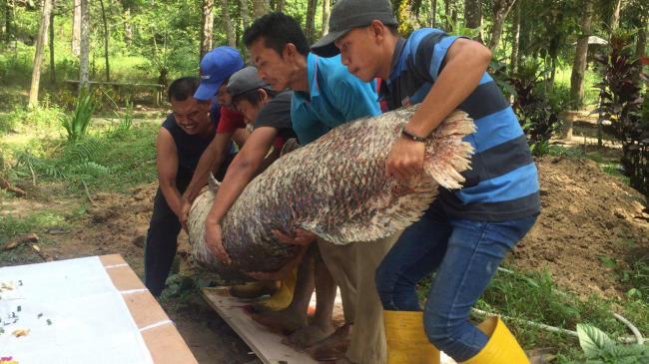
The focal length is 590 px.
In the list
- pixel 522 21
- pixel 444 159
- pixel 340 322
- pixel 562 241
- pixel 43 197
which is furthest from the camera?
pixel 522 21

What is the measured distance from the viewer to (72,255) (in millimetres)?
4375

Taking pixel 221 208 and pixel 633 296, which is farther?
pixel 633 296

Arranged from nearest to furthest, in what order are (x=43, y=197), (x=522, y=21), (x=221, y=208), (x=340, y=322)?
1. (x=221, y=208)
2. (x=340, y=322)
3. (x=43, y=197)
4. (x=522, y=21)

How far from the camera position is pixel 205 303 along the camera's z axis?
3393 mm

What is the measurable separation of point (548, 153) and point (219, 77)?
16.5ft

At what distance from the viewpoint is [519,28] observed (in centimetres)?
1439

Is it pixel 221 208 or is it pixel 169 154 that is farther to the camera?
pixel 169 154

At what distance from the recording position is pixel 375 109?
2197mm

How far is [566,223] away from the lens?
4520mm

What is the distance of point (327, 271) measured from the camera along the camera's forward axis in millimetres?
2648

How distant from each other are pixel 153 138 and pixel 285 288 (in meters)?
6.13

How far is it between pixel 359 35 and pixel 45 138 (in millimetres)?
8174

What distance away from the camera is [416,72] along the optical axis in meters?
1.68

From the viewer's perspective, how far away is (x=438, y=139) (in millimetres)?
1589

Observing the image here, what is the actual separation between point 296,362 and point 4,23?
21.0 m

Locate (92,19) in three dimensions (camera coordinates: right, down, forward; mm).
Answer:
(-7694, -5394, 19391)

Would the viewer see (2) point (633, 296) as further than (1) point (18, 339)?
Yes

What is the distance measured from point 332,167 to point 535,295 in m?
1.89

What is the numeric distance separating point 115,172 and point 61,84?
8179 millimetres

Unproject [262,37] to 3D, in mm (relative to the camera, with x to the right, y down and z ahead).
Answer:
(-232, -538, 2176)

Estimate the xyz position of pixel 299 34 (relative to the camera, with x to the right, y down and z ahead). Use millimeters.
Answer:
(-96, -557, 2207)

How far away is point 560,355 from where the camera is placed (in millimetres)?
2553
